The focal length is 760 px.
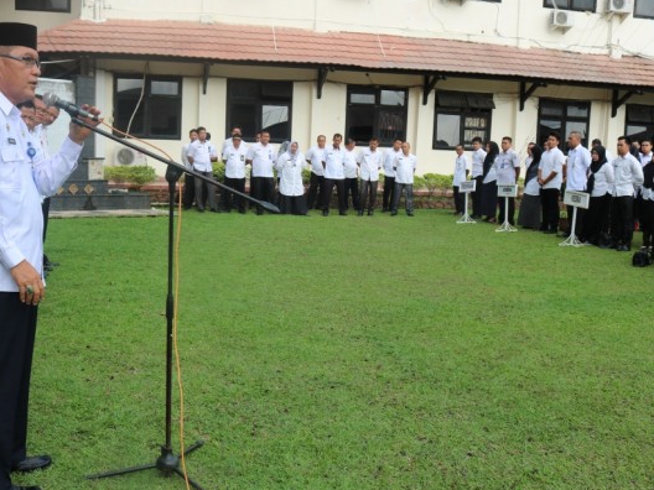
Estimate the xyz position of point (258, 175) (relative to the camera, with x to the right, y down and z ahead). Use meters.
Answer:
(-1.45, -1.48, 16.04)

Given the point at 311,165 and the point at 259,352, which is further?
the point at 311,165

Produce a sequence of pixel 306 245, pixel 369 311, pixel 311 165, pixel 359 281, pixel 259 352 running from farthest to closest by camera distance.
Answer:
1. pixel 311 165
2. pixel 306 245
3. pixel 359 281
4. pixel 369 311
5. pixel 259 352

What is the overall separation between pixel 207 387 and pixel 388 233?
842cm

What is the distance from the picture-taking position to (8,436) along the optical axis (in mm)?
3076

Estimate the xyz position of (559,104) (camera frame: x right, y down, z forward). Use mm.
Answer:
(6224, -3767, 20163)

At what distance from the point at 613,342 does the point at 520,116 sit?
14619mm

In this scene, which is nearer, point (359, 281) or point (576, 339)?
point (576, 339)

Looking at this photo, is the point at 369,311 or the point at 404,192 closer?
the point at 369,311

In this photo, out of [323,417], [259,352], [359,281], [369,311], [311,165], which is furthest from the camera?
[311,165]

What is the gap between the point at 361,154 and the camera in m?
16.8

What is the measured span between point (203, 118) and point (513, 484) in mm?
15432

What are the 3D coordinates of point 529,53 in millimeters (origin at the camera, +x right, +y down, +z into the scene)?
(5210, -4922, 19375)

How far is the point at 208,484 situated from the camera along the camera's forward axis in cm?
339

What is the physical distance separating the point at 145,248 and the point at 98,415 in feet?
20.0

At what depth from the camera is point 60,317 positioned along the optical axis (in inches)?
243

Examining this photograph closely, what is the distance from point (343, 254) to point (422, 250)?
132 cm

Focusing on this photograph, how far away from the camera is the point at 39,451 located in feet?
12.2

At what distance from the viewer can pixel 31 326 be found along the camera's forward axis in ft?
10.8

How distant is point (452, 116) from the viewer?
19511 mm

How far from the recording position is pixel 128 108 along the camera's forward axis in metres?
17.7

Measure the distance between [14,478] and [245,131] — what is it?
15289mm

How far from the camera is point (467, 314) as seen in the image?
669 cm
